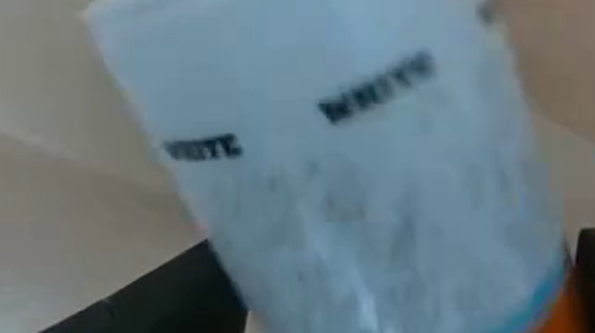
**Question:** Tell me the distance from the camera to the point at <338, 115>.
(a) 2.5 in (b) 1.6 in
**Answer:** (a) 2.5 in

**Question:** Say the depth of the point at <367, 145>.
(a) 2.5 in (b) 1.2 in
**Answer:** (a) 2.5 in

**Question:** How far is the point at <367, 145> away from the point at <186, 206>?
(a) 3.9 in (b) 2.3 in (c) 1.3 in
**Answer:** (b) 2.3 in

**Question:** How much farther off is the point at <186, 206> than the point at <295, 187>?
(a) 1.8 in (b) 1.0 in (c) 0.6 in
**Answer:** (a) 1.8 in

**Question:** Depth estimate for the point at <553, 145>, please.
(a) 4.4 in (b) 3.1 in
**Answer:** (a) 4.4 in

